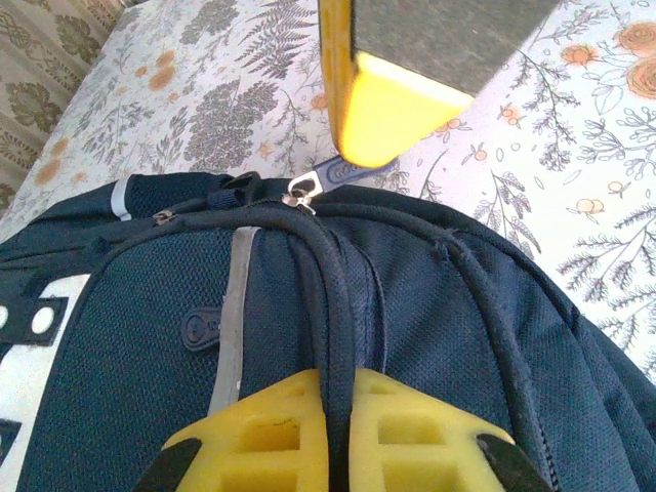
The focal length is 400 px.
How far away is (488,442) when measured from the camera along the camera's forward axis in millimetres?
61

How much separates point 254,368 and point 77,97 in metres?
0.608

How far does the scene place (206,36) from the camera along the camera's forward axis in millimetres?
503

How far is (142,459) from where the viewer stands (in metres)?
0.119

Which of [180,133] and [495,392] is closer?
[495,392]

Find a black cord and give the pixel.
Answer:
(326, 277)

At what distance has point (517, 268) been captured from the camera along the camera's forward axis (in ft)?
0.468

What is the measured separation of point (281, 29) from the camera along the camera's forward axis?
0.447m

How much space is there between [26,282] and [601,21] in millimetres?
413

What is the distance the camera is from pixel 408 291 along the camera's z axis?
0.121m

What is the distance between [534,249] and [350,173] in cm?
14.5

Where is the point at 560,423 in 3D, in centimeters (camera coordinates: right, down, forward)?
(6.2, 4.8, 10.7)

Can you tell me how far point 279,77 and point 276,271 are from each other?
0.340m

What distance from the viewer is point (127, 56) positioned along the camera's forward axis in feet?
1.840

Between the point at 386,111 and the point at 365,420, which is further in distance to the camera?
the point at 386,111

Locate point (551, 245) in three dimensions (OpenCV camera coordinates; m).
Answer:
(0.127, -0.001, 0.228)

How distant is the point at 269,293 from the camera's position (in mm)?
116

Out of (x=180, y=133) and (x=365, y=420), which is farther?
(x=180, y=133)
